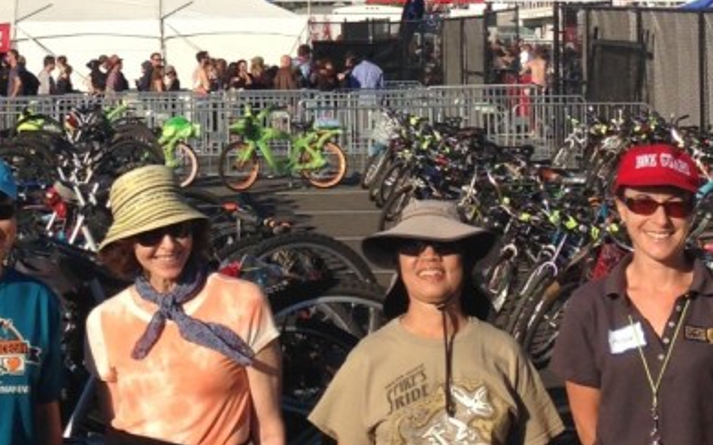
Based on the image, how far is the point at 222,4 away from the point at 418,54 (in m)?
7.53

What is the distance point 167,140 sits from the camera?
18896 millimetres

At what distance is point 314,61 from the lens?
32034mm

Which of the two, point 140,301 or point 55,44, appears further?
point 55,44

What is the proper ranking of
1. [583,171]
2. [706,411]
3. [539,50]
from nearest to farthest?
[706,411]
[583,171]
[539,50]

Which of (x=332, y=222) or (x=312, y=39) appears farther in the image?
(x=312, y=39)

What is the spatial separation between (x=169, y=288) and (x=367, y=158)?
17.0 m

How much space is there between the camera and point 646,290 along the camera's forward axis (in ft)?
13.1

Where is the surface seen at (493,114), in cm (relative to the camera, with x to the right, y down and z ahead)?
(178, -141, 2228)

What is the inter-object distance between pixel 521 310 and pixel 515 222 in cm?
122

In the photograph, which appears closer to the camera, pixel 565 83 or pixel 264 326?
pixel 264 326

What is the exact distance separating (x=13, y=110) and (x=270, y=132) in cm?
385

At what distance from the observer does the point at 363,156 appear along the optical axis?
21.7m

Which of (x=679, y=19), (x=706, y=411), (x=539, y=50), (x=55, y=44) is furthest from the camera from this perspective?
(x=55, y=44)

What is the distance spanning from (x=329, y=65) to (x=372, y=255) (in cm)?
2321

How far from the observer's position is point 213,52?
116ft

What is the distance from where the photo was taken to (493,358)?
156 inches

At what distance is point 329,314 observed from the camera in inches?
277

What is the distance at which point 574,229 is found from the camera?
1000 centimetres

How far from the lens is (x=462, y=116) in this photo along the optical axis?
22.4 meters

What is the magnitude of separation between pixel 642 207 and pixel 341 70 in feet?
95.6

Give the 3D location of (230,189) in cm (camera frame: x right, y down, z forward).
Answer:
(-143, -37, 1913)

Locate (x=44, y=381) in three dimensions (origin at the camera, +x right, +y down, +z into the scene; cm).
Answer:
(-73, 37, 395)
